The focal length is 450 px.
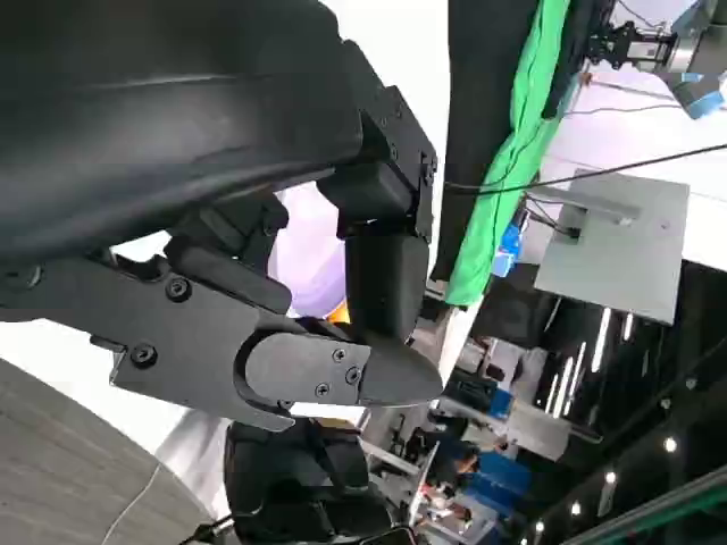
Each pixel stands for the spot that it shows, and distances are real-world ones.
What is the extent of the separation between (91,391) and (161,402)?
0.185ft

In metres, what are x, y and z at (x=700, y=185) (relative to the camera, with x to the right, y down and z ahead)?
(1.227, -0.330, 1.639)

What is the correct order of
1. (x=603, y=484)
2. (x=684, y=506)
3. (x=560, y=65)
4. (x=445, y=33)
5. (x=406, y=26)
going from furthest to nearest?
(x=603, y=484)
(x=684, y=506)
(x=560, y=65)
(x=445, y=33)
(x=406, y=26)

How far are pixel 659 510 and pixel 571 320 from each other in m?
1.463

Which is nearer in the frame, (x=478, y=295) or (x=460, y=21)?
(x=460, y=21)

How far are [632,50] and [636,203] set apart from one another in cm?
53.5

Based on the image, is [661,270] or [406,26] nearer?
[406,26]

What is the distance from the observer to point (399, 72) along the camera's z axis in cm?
44.2

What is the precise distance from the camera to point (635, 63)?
2.951 ft

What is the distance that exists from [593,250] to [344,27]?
112.1 cm

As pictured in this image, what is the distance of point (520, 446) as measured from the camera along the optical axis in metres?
4.550

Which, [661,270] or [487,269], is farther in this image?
[661,270]

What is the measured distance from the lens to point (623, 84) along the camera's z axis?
5.053 feet

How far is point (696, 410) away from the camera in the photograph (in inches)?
112.79

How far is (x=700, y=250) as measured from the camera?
1.837 m

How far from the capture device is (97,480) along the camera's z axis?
1.218m

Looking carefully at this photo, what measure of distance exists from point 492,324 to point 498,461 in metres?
3.053

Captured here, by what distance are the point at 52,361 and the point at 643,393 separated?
4.542 meters

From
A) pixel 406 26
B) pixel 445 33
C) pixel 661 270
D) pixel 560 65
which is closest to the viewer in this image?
pixel 406 26

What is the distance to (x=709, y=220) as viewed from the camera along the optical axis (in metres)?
1.725

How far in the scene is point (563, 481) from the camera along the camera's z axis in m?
4.297

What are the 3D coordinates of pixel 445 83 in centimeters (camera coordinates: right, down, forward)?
(10.1, -25.4, 59.1)

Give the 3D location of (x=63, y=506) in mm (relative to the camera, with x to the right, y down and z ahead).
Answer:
(-788, 602, 1138)
